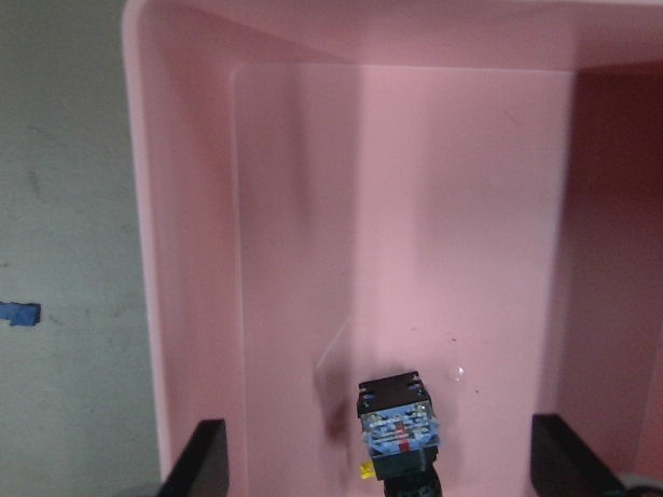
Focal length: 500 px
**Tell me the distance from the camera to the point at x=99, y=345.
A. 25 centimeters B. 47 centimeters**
A

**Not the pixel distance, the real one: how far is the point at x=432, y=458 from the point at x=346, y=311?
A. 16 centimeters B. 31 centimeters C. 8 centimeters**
C

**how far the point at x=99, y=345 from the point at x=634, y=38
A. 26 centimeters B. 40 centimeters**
A

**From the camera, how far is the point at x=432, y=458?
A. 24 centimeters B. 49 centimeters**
A

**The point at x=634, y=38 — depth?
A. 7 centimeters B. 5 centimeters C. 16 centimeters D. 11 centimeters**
C

